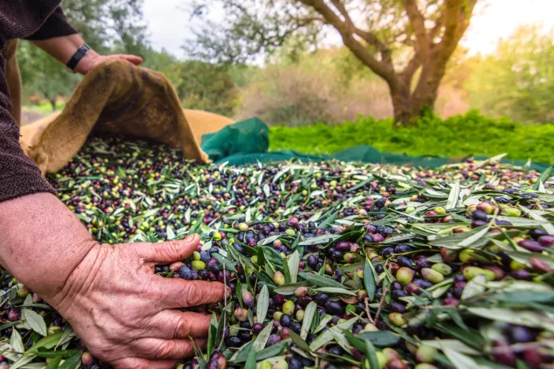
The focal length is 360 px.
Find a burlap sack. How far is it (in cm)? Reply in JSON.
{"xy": [111, 114], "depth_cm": 100.6}
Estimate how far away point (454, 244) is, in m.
0.44
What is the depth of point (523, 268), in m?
0.40
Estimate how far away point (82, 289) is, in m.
0.46
